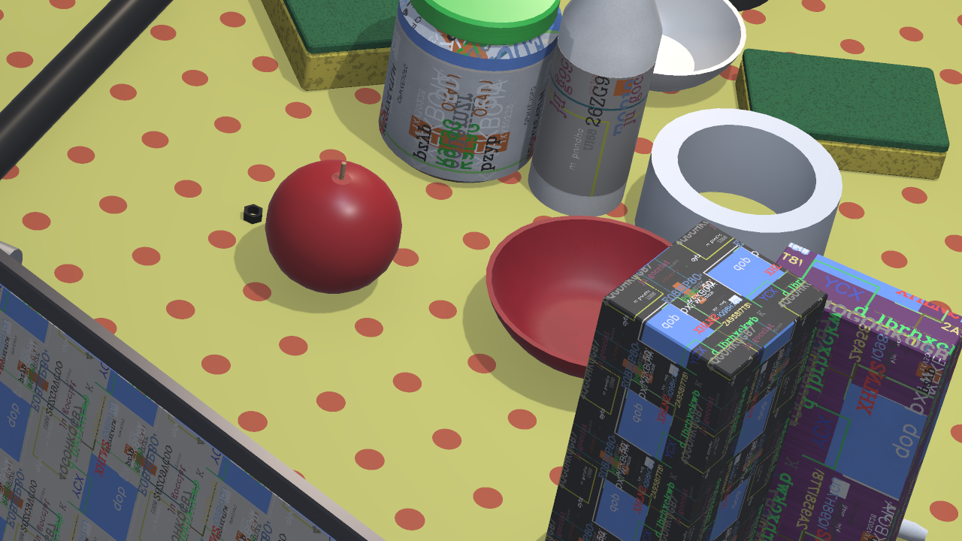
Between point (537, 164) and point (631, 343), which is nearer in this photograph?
point (631, 343)

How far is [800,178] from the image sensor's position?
172.9 cm

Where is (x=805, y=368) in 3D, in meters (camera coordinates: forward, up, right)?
(1.440, -0.045, 0.147)

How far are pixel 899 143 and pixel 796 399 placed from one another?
0.364 metres

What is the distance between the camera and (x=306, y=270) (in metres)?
1.614

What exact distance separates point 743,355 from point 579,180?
355mm

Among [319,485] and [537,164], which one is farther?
[537,164]

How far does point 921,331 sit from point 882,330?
1.8 centimetres

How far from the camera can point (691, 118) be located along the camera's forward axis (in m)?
1.730

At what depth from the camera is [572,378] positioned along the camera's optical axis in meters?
1.627

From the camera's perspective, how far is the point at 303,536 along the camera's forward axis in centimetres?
121.8

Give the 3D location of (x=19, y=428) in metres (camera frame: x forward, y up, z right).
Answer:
(1.309, -0.065, -0.191)

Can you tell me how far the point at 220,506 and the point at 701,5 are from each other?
70.1 cm

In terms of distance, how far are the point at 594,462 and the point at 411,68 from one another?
1.095 ft

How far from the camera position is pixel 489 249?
5.558 ft

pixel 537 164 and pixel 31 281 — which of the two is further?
pixel 537 164

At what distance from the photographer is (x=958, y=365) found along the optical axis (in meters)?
1.682

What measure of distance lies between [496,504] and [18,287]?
0.348m

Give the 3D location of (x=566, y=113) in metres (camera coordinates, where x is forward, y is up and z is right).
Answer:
(1.688, 0.083, 0.045)

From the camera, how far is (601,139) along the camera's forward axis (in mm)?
1692

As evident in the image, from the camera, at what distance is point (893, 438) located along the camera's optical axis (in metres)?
1.462

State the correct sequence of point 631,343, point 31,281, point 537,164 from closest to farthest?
1. point 31,281
2. point 631,343
3. point 537,164

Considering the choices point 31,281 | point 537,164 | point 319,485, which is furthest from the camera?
point 537,164
